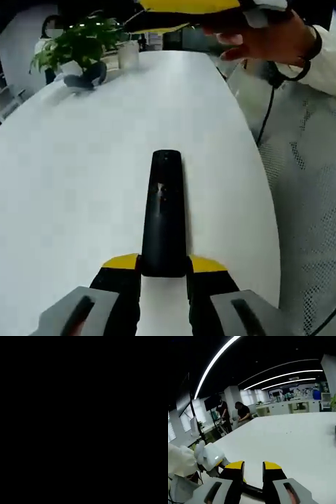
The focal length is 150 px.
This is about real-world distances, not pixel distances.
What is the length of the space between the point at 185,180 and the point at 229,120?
180 mm

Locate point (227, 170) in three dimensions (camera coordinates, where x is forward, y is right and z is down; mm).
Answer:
(202, 83, 3)

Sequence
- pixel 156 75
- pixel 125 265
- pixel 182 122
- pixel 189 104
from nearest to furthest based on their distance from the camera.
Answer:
pixel 125 265, pixel 182 122, pixel 189 104, pixel 156 75

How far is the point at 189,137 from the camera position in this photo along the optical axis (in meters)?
0.246

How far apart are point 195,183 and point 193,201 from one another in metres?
0.025

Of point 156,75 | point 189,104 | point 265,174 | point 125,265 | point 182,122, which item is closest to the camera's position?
point 125,265

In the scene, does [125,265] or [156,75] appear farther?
[156,75]

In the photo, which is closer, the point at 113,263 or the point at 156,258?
the point at 113,263

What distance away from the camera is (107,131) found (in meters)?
0.262

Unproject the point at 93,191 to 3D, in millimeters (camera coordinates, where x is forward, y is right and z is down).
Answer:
(181, -96, 29)

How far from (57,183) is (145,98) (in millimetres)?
276

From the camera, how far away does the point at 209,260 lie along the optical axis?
0.089 meters

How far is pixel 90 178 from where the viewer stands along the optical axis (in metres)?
0.194

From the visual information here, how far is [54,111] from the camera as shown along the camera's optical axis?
0.360 meters

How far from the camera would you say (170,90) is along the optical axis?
38.4 centimetres

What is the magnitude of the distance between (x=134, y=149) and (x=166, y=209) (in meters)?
0.131

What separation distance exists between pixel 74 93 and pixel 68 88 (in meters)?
0.136

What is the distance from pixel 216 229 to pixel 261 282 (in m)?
0.084

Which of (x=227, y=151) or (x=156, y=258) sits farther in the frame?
(x=227, y=151)

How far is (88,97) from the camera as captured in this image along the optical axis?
0.395 m

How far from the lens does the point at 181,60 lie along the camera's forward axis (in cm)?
72.9

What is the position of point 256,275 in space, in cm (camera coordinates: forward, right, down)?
(11.2, 9.5, 11.0)

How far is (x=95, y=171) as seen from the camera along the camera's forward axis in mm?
203
